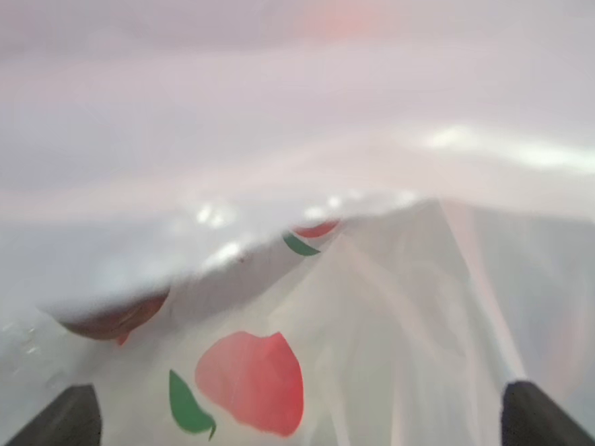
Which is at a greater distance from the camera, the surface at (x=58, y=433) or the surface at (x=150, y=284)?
surface at (x=150, y=284)
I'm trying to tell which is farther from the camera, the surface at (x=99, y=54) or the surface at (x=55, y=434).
surface at (x=99, y=54)
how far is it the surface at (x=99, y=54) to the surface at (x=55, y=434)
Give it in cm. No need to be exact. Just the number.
19
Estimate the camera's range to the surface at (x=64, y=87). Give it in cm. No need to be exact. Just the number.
21
